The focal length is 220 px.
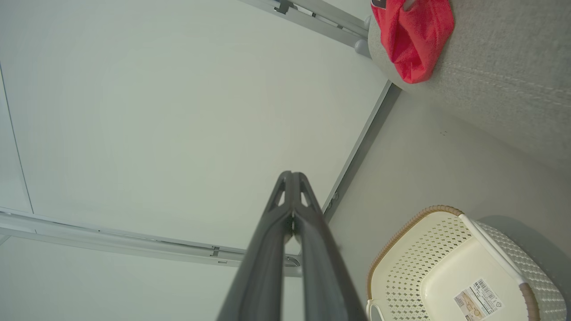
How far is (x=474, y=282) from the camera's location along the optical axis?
1.355ft

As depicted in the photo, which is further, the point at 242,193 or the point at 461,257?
the point at 242,193

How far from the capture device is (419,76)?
245 millimetres

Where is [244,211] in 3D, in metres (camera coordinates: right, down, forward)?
(-0.174, 0.219, 0.941)

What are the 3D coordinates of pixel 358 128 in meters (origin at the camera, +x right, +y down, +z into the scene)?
(0.268, -0.118, 0.797)

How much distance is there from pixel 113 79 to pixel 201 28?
0.319 metres

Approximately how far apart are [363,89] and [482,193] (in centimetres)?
44.3

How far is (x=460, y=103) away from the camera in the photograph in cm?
23.2

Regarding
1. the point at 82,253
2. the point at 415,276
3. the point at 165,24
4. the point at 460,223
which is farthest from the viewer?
the point at 82,253

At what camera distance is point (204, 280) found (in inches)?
32.05

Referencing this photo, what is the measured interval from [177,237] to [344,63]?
98.5 cm

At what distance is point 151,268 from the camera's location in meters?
0.787

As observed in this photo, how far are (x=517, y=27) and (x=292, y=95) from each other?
0.603m

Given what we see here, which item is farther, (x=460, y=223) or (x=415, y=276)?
(x=415, y=276)

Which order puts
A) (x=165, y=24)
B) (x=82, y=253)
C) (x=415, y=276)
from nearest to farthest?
(x=415, y=276) < (x=165, y=24) < (x=82, y=253)

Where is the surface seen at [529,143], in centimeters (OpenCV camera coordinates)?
(21.4, -1.5, 18.2)

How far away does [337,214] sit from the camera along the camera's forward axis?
98.6cm

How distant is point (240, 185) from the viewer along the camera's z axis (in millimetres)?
878

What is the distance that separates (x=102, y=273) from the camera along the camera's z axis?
71.6 centimetres

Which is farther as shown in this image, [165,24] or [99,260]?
[99,260]

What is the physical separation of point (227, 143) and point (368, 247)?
24.01 inches

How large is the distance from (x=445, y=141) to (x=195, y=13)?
0.753 m

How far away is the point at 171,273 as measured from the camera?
79.6 centimetres
